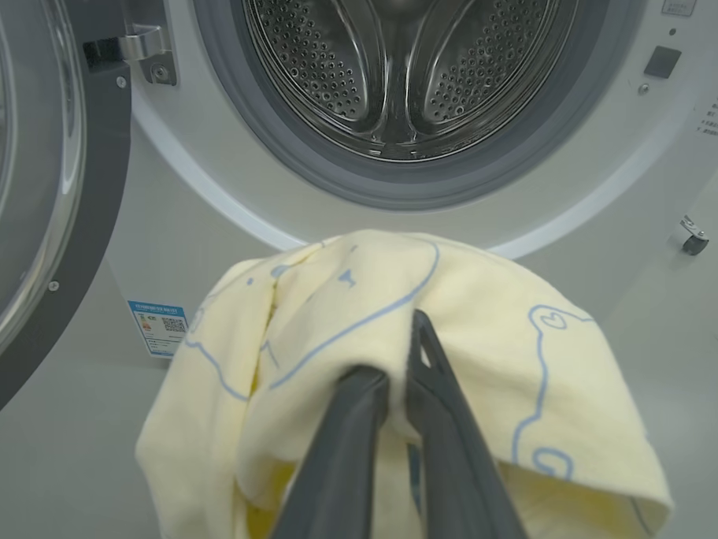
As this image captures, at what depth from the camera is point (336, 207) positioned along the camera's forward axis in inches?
14.93

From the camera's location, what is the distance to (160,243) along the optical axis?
1.306 feet

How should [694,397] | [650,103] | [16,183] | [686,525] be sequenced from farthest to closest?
1. [694,397]
2. [686,525]
3. [650,103]
4. [16,183]

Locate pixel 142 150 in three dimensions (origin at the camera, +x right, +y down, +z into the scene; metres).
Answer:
(-0.177, -0.098, 0.332)

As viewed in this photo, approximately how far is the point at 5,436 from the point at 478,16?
2.518 ft

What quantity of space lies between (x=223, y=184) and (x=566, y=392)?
0.343m

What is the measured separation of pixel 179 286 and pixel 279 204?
0.510ft

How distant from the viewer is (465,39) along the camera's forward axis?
1.679ft

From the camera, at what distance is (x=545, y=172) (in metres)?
0.337

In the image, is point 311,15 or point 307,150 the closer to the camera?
point 307,150

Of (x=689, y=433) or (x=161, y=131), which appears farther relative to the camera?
(x=689, y=433)

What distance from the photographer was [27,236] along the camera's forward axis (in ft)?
0.648

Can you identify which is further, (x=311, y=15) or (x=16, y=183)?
(x=311, y=15)

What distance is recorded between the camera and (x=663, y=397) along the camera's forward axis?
579 millimetres

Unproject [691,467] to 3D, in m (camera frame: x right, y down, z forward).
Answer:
(0.466, 0.280, 0.493)

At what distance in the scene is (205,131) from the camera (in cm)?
33.5

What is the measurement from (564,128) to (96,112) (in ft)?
1.118

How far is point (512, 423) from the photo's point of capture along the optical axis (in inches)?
3.54

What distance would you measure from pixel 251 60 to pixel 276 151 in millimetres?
72

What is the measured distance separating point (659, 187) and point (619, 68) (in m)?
0.112

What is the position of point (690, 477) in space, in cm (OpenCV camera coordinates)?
(45.4, 28.7, 48.3)

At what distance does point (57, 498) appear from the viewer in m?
0.429

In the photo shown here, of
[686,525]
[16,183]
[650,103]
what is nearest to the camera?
[16,183]
